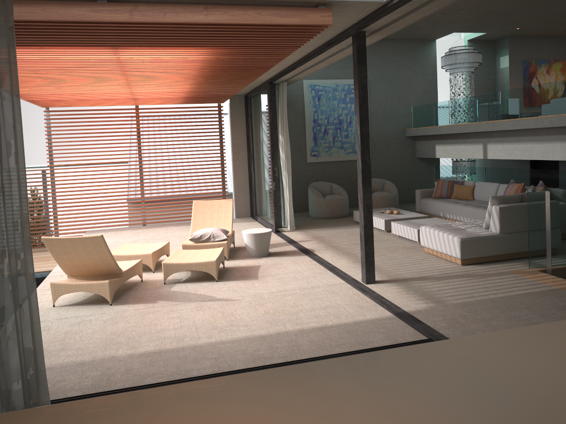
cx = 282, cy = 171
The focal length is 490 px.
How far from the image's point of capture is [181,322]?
4841 mm

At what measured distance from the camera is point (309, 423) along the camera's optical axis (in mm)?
1357

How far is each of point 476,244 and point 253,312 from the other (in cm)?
315

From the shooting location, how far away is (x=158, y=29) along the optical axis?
4.39m

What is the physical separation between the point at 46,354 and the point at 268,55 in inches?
151

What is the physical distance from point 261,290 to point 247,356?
6.02 ft

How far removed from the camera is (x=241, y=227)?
10393 millimetres

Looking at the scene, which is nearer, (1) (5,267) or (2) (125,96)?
(1) (5,267)

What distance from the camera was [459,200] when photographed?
32.5 ft

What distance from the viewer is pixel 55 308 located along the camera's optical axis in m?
5.45

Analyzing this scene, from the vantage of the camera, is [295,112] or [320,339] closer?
[320,339]

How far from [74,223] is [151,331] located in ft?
38.9

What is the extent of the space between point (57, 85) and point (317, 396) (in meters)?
7.14

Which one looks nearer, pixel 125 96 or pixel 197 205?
pixel 197 205

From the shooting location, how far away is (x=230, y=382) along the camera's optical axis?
1619 mm

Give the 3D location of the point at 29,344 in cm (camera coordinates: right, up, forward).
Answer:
(-164, -112, 315)

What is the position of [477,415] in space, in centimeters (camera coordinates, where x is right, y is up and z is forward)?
(54, -68, 136)

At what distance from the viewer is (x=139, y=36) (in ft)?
15.0

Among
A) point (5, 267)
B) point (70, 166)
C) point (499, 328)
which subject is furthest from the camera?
point (70, 166)

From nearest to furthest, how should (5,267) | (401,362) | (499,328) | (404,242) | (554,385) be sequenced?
(554,385) < (401,362) < (5,267) < (499,328) < (404,242)

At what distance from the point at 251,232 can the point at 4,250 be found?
4580mm

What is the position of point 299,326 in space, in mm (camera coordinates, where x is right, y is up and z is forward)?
(153, -1456, 4584)

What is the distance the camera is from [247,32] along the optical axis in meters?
4.60
